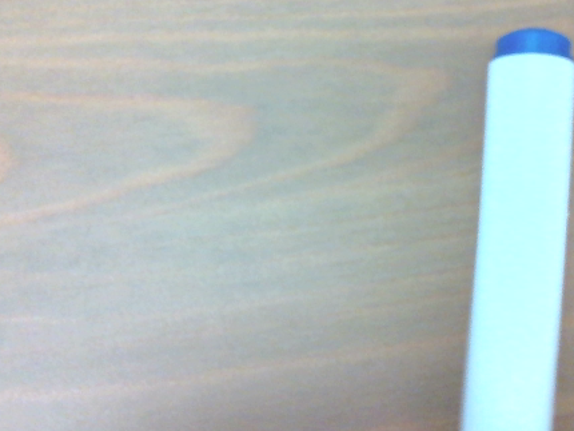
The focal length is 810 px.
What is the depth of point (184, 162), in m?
0.161
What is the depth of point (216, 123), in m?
0.163
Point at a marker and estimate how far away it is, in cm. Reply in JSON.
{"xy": [522, 264], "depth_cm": 14.8}
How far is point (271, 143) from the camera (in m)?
0.163
